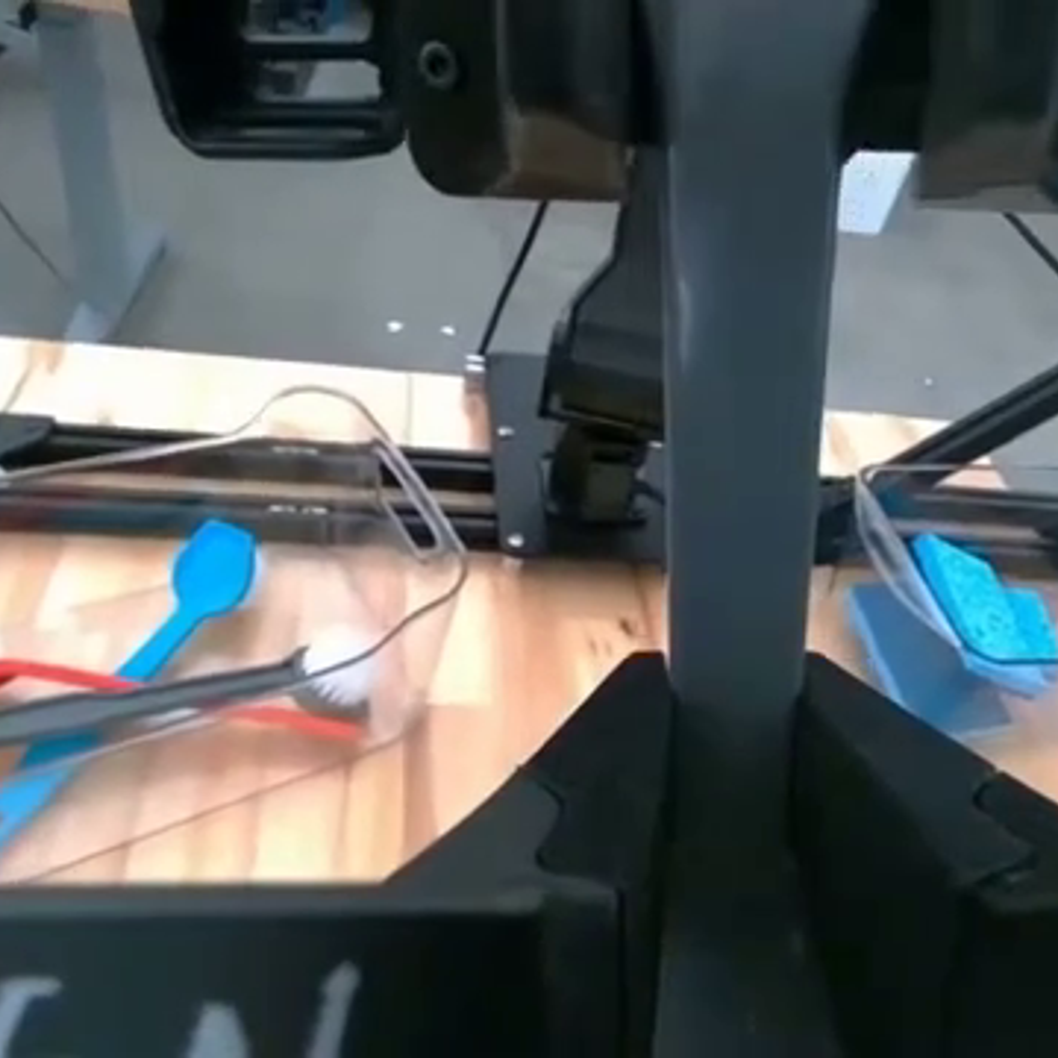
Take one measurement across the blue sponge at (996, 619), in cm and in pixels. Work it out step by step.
Real size ≈ 10.7 cm
Opposite edges: (960, 547), (1034, 695)
Size in the image = √((1034 - 960)² + (695 - 547)²) = 165 px
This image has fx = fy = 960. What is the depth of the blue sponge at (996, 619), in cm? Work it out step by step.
Depth = focal length · real size / size in the image = 960 · 10.7 / 165 = 62.3 cm
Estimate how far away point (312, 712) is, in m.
0.449
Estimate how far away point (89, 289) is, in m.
2.016
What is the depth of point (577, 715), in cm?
8.7
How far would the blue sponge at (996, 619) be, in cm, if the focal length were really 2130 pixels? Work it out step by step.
Depth = focal length · real size / size in the image = 2130 · 10.7 / 165 = 138.1 cm
